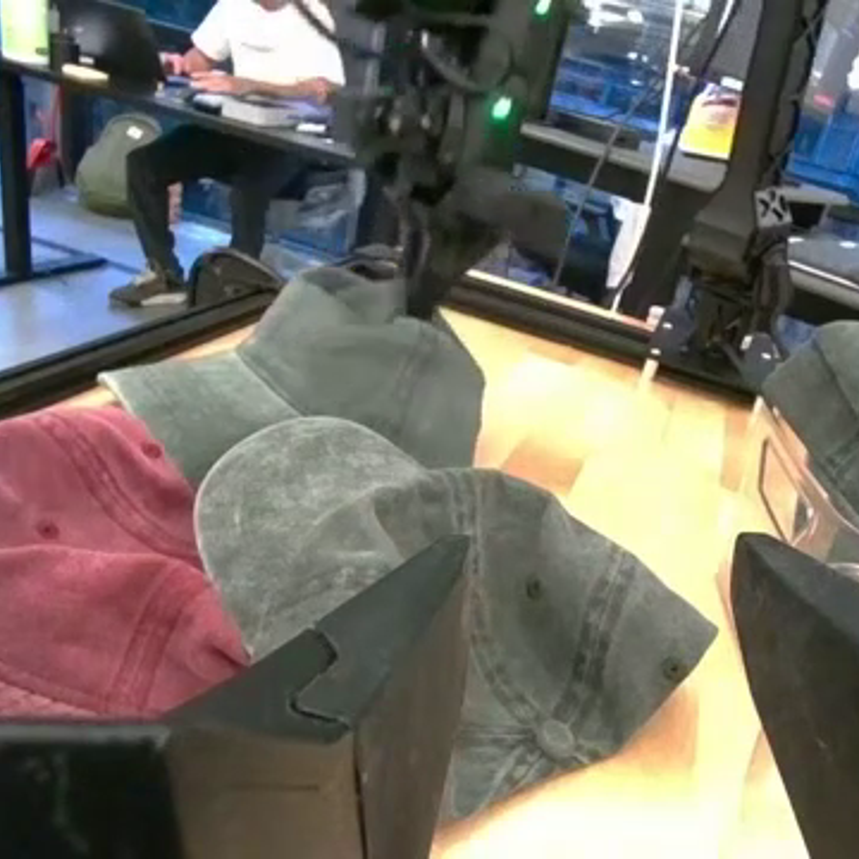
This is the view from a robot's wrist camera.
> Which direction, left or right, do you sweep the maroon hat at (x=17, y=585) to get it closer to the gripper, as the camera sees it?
Right.
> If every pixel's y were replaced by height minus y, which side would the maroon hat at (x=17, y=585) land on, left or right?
Left.
